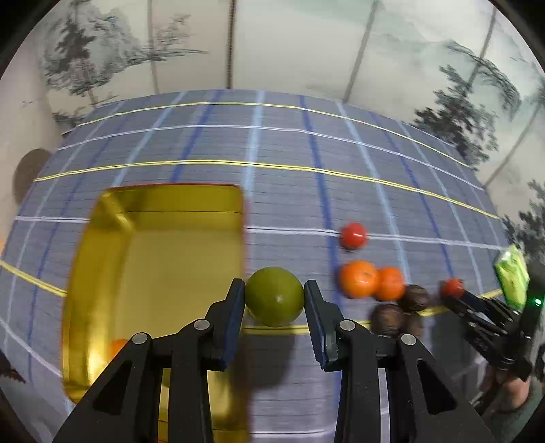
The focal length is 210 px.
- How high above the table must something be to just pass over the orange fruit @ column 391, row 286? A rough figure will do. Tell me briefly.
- It reaches 0.03 m.
